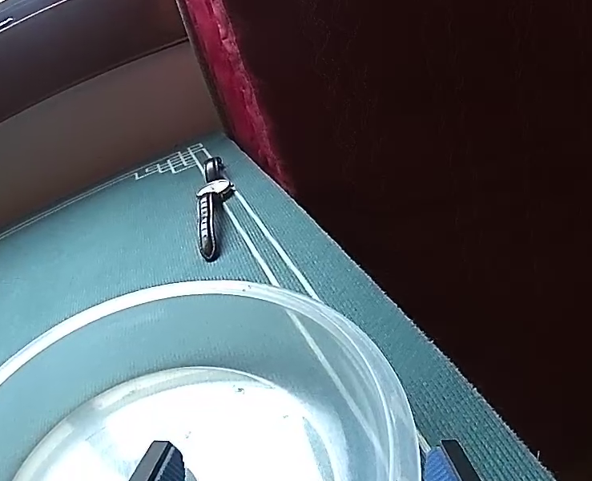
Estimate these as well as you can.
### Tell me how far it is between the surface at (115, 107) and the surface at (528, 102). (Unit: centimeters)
48.9

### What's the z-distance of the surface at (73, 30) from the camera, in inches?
21.4

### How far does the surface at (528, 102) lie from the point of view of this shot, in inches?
18.6

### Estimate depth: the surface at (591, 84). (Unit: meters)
0.494

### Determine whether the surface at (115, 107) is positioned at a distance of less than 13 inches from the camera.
no

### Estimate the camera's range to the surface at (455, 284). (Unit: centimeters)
51.7

